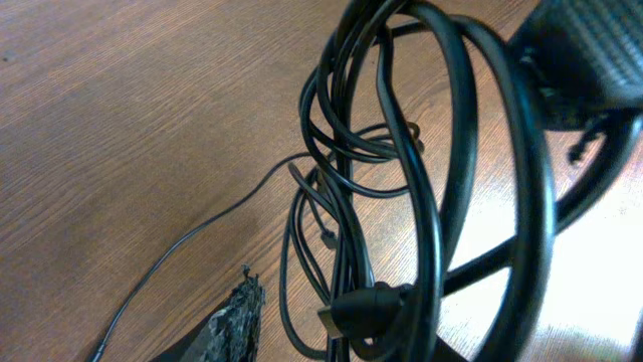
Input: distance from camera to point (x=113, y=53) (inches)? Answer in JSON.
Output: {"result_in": 13.6}
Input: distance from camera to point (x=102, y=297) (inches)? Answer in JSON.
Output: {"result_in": 10.1}
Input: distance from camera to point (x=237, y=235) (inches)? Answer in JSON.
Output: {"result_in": 11.6}
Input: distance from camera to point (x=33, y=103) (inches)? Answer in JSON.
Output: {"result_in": 12.2}
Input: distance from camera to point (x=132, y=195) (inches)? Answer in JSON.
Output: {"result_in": 11.5}
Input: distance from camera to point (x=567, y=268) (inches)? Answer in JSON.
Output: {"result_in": 13.2}
